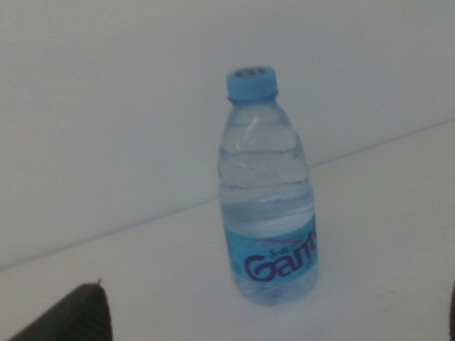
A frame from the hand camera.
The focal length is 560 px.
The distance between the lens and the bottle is 36 cm.
